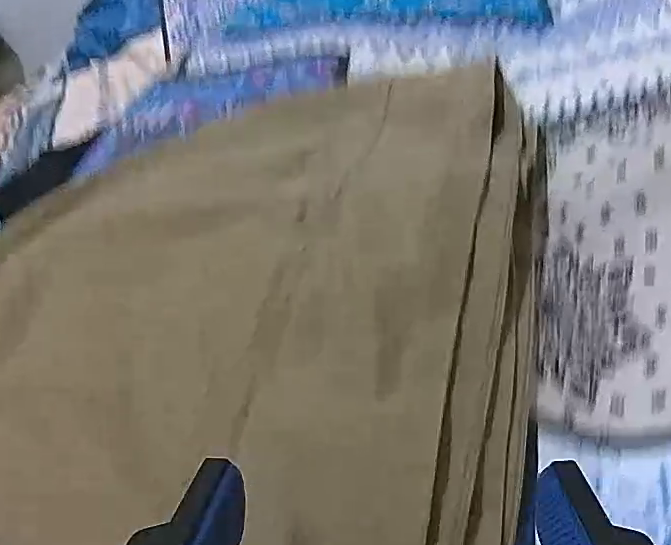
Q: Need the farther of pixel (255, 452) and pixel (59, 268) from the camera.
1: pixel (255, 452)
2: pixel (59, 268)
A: 2: pixel (59, 268)
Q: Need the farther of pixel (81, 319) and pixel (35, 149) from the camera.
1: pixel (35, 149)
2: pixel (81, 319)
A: 1: pixel (35, 149)
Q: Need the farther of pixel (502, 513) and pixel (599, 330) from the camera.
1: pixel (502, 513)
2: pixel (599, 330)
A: 2: pixel (599, 330)
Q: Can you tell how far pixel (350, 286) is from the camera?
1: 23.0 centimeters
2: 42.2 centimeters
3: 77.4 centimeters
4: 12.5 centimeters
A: 1: 23.0 centimeters
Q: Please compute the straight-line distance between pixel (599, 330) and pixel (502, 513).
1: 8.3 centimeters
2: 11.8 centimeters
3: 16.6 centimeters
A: 2: 11.8 centimeters
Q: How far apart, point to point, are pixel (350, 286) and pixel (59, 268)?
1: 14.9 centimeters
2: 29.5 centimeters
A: 1: 14.9 centimeters
